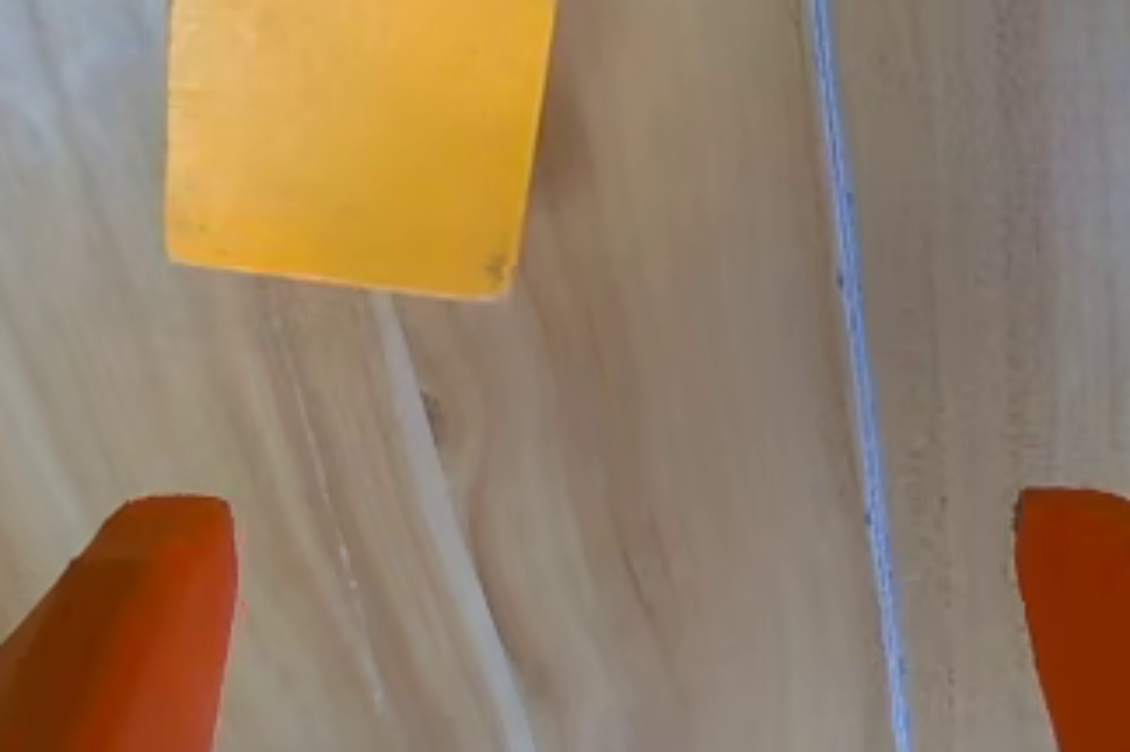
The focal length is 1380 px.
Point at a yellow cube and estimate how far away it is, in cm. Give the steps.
Pixel: (362, 29)
Edge pixels: (169, 57), (540, 106)
Size in the image = √((540 − 169)² + (106 − 57)²) = 374 px
Real size ≈ 3.9 cm
Depth = focal length × real size / size in the image = 1380 × 3.9 / 374 = 14.4 cm
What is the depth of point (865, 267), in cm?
20.4
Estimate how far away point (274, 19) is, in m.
0.14
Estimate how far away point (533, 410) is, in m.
0.21
